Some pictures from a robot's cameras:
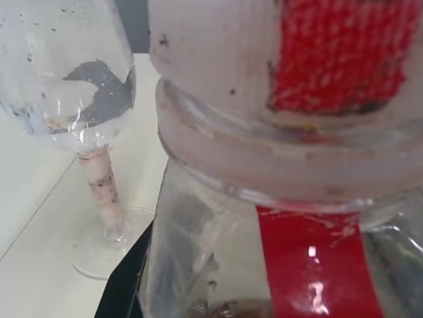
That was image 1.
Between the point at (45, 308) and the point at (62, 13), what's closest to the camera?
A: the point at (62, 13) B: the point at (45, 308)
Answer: A
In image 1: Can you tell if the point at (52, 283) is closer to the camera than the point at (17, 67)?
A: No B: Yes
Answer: A
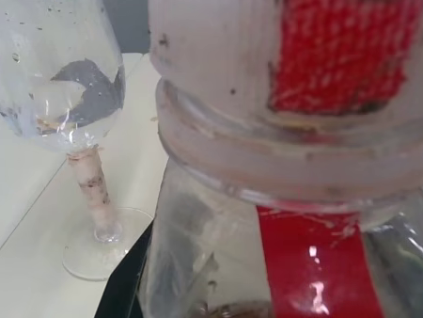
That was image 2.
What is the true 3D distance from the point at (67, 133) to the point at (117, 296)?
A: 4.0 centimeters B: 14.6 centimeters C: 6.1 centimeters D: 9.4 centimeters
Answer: B
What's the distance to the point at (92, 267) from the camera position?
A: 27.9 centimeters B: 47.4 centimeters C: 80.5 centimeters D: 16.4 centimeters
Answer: A
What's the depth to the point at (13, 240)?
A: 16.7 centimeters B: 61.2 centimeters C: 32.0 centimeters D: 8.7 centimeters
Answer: C
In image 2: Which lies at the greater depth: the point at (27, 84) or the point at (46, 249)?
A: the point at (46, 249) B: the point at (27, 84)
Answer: A
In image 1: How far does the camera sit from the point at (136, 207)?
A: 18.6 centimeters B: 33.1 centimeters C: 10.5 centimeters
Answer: B
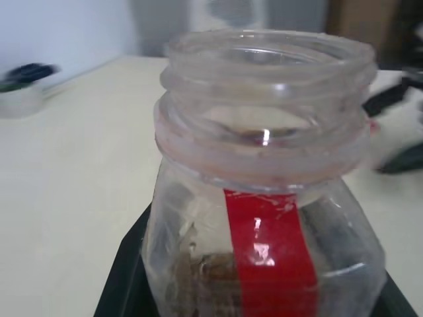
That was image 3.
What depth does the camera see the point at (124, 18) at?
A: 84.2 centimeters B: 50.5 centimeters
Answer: A
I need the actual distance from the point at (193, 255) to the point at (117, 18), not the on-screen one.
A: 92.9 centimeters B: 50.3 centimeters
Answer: A
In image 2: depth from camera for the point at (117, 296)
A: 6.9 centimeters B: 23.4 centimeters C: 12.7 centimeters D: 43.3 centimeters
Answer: A
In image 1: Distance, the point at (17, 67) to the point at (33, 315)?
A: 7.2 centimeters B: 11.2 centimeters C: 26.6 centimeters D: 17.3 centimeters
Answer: D
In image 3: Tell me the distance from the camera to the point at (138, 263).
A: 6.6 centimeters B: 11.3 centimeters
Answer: A
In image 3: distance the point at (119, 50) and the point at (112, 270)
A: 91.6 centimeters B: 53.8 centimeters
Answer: A
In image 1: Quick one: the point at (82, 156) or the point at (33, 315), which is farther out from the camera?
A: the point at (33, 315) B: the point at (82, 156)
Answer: A
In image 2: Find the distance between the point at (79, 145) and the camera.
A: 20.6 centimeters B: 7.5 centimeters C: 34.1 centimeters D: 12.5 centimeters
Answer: A
